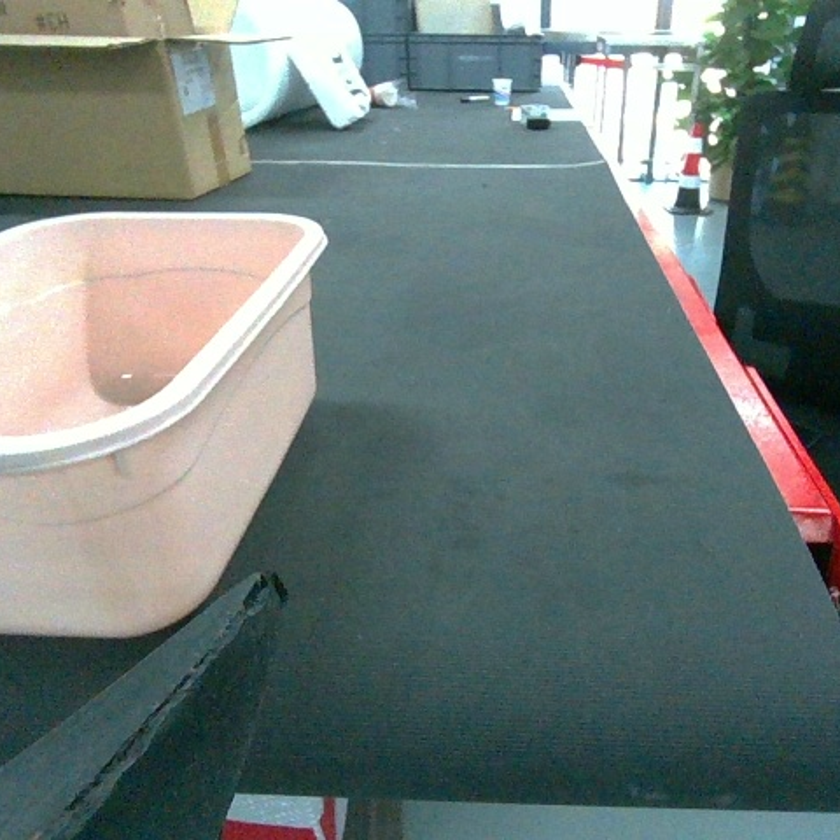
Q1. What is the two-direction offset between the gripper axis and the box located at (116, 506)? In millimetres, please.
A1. 178 millimetres left / 110 millimetres down.

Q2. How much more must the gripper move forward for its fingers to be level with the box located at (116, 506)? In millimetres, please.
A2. 168 millimetres.

